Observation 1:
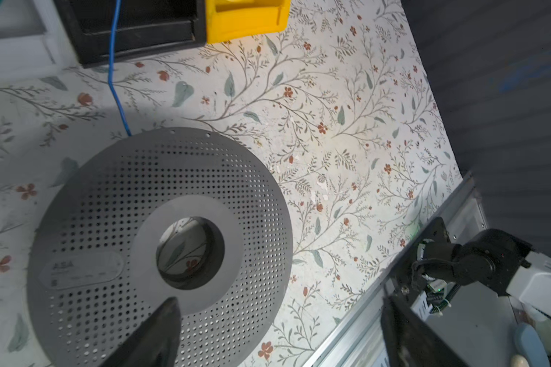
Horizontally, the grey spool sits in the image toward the left.
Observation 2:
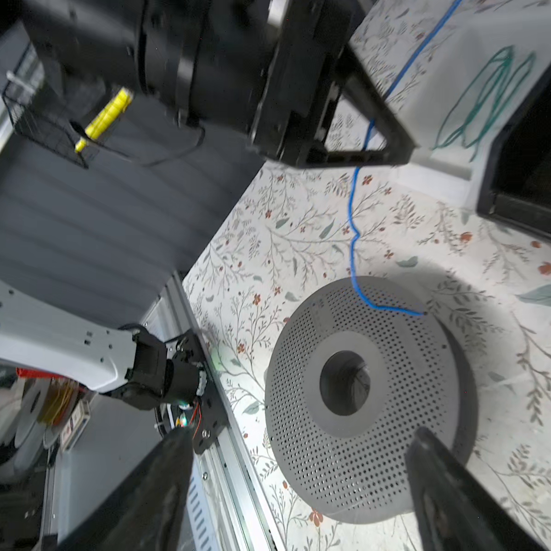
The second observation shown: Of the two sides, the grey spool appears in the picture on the right.
